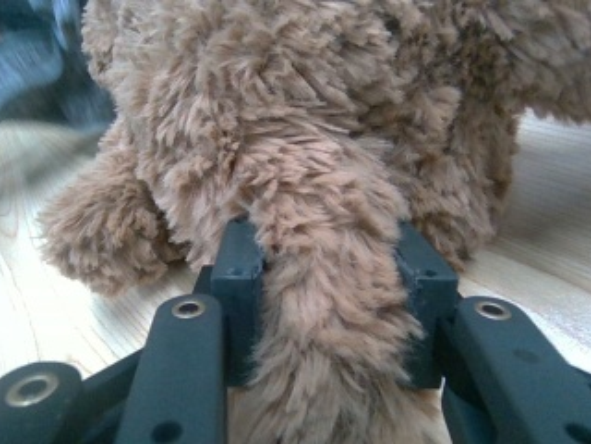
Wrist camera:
Prompt: I need to know: is point (320, 160) over 4 centimeters from the camera?
[a] Yes
[b] No
Response: a

Prompt: Please report how much more distance separates the camera from point (549, 213) than from point (239, 76).
[a] 25.4 centimeters
[b] 5.3 centimeters
[c] 11.6 centimeters
[d] 55.6 centimeters
Response: b

Prompt: whats closer to the camera point (410, 259) or point (150, 217)
[a] point (410, 259)
[b] point (150, 217)
Response: a

Prompt: Does point (215, 302) fall at a range of less than 4 centimeters from the camera?
[a] No
[b] Yes
Response: a

